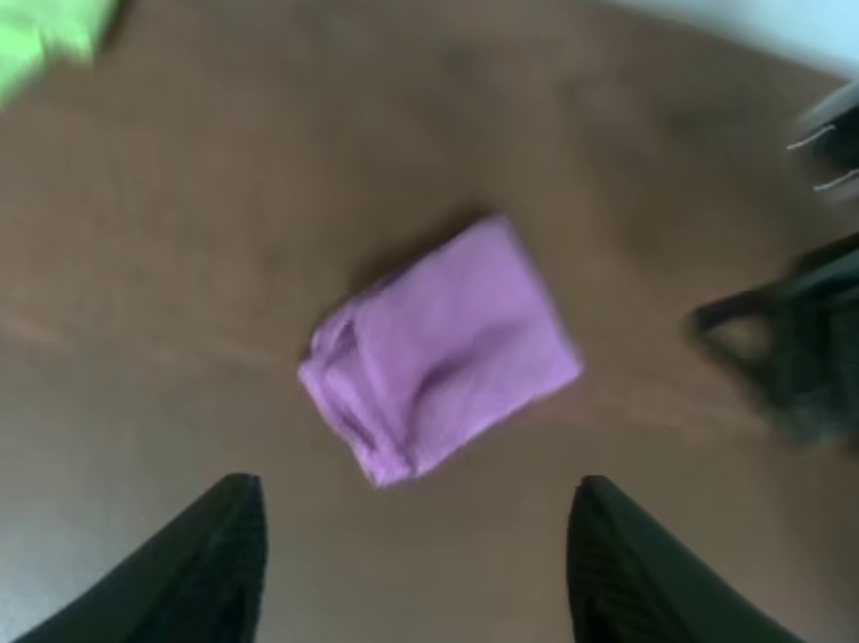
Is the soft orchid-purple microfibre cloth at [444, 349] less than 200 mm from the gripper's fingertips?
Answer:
No.
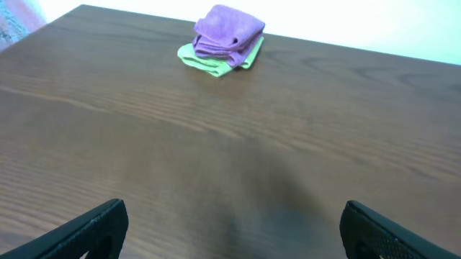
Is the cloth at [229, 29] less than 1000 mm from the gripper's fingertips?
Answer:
Yes.
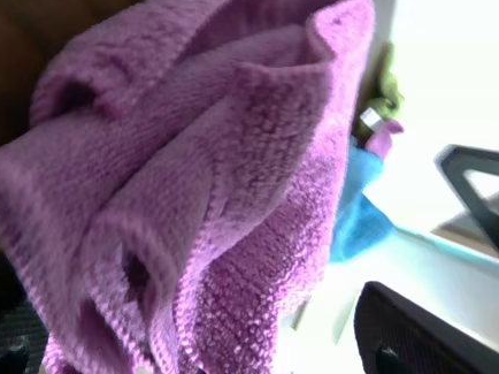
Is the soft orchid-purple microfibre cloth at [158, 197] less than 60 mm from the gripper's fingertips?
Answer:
Yes.
